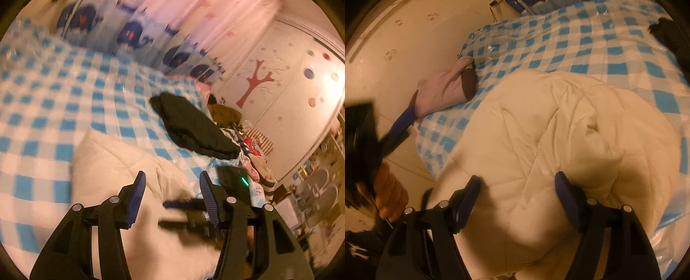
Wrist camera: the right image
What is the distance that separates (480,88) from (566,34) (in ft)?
1.81

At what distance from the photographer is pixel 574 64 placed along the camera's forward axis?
13.55 inches

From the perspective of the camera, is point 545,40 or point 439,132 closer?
point 545,40

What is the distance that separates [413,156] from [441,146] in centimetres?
52.9

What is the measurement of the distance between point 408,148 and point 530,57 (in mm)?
1107

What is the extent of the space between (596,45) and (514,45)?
482 mm

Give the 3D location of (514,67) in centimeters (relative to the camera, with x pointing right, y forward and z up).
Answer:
(-1.6, 59.3, 39.2)

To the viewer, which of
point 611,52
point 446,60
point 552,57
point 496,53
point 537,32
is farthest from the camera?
point 446,60

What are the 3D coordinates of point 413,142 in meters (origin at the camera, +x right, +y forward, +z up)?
(-0.870, 0.849, 0.018)

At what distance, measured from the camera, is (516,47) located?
62.5 cm

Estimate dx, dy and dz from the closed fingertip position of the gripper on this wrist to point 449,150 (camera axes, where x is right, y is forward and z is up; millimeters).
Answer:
(-326, 437, 8)

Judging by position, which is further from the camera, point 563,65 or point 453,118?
point 453,118

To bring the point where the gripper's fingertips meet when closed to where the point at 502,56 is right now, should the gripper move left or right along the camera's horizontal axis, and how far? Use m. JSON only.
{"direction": "left", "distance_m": 0.097}

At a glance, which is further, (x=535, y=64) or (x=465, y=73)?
(x=465, y=73)

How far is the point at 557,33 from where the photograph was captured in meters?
0.47

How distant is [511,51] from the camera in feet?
2.11

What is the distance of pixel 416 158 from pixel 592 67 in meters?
1.28

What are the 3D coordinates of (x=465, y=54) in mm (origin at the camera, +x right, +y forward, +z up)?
(-382, 747, 653)

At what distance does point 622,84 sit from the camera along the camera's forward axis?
213 mm

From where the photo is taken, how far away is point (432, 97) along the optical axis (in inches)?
25.54

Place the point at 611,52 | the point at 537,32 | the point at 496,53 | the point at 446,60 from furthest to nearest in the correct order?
the point at 446,60 > the point at 496,53 > the point at 537,32 > the point at 611,52

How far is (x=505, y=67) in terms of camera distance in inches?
25.20

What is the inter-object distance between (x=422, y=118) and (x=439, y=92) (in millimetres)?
248

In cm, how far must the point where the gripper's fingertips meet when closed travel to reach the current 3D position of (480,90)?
70.2

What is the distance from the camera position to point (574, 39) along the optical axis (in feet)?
1.33

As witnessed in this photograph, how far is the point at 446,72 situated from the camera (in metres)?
0.70
